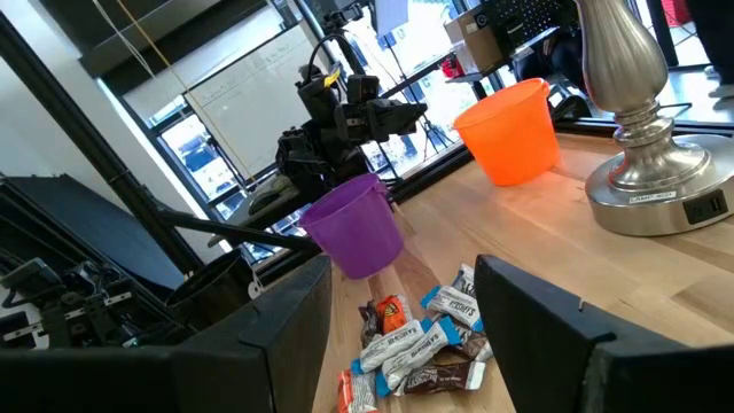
### the orange cup at pixel [502, 126] how wide
121 millimeters

### How far does the orange cup at pixel [502, 126] lie from the point of view of this shot?
527 millimeters

